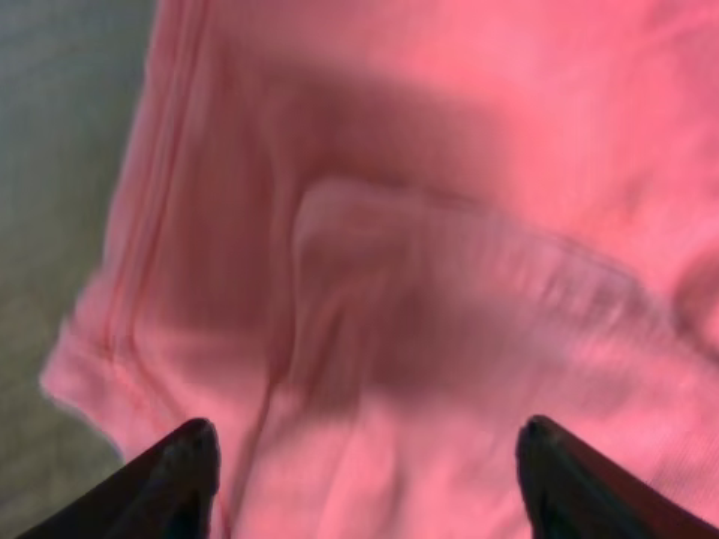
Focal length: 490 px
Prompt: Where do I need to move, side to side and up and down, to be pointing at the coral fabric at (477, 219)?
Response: In the wrist camera view, aligning the jaws with the coral fabric at (477, 219) takes a move of 0.035 meters to the right and 0.019 meters up.

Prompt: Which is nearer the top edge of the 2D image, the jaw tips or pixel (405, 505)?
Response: The jaw tips are closer to the top edge than pixel (405, 505).

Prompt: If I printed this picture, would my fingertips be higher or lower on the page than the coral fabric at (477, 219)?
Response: In the picture, the fingertips appear lower than the coral fabric at (477, 219).

